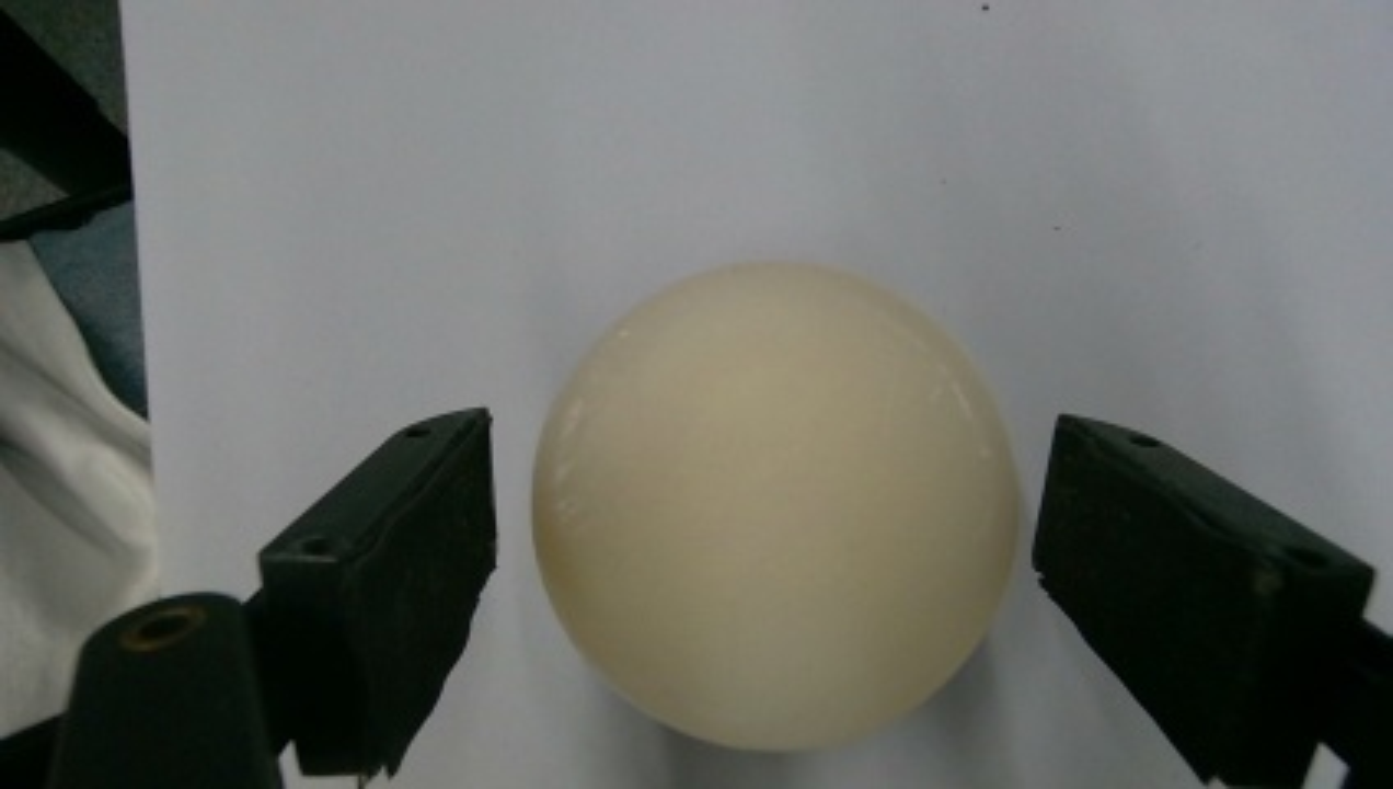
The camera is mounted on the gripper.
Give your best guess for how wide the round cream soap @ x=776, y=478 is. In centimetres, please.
6.1 cm
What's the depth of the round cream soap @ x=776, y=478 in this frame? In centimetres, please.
8.7 cm
